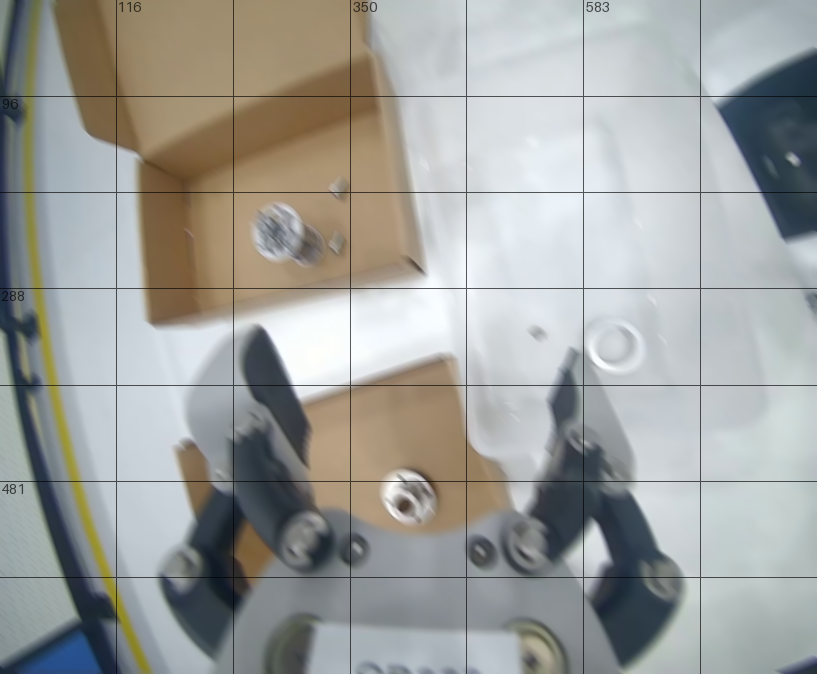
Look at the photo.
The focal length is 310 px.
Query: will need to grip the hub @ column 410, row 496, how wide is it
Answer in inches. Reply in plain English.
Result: Just about 2.1in.
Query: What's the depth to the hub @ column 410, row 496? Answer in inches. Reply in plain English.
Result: About 12.3in from the camera.
